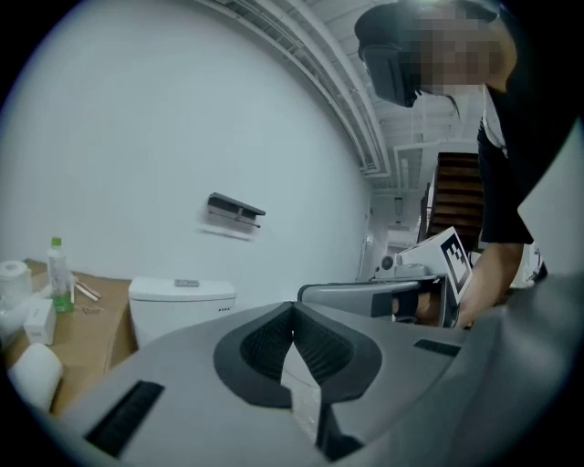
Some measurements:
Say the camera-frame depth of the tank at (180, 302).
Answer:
32.6 centimeters
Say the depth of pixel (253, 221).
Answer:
78.6 centimeters
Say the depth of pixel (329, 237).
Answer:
148.2 centimeters
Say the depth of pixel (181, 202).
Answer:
50.3 centimeters
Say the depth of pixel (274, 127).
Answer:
81.9 centimeters
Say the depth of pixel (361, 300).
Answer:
9.5 centimeters
